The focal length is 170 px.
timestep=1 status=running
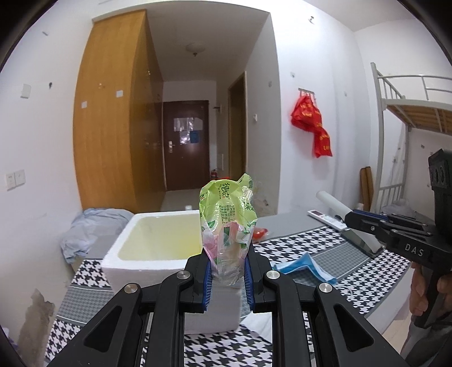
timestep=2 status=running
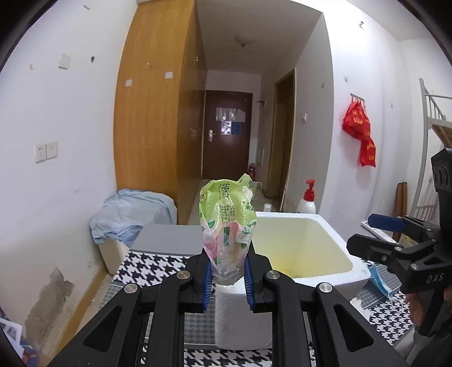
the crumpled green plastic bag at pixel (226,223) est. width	3 cm
